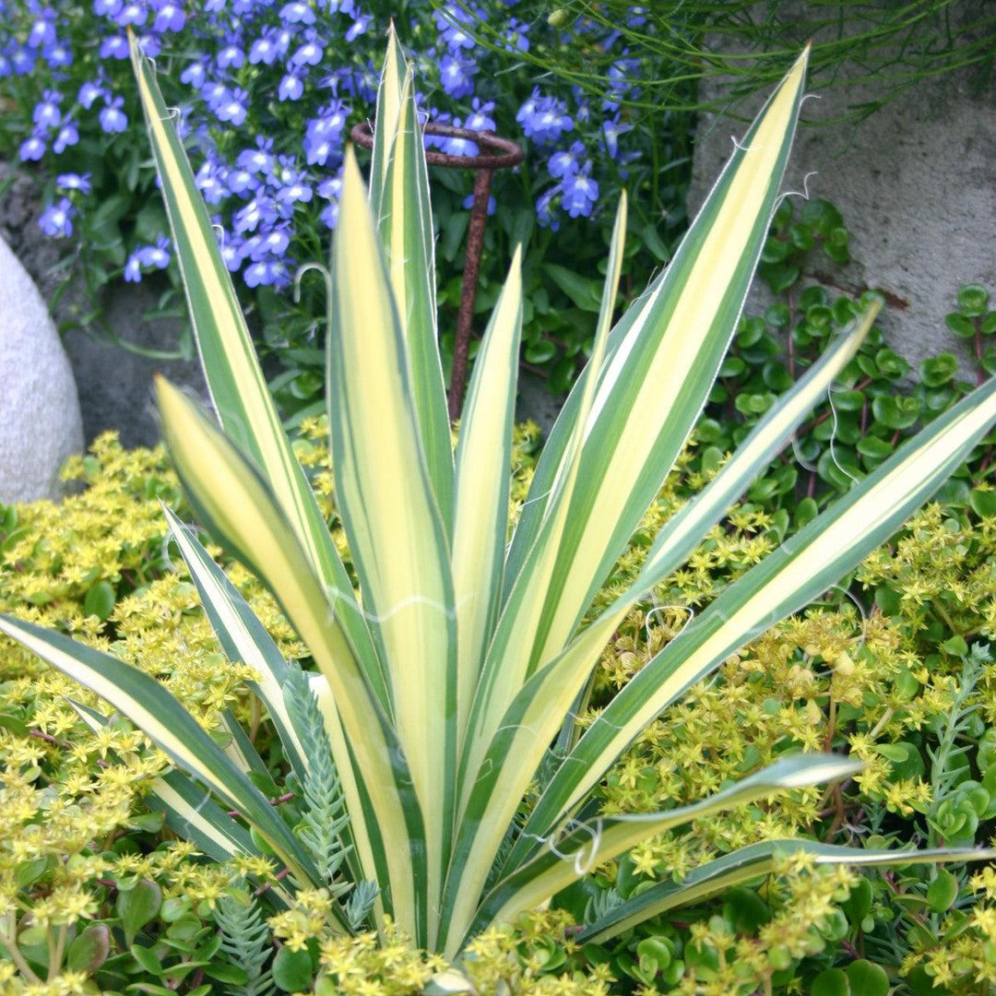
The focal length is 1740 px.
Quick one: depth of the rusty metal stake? 92.6 centimetres
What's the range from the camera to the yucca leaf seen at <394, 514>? 61.1 centimetres
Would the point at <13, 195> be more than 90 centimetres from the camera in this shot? yes
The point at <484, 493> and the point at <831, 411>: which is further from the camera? the point at <831, 411>
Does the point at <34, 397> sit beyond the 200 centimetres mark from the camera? no
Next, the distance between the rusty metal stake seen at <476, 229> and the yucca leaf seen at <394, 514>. 34.9 centimetres
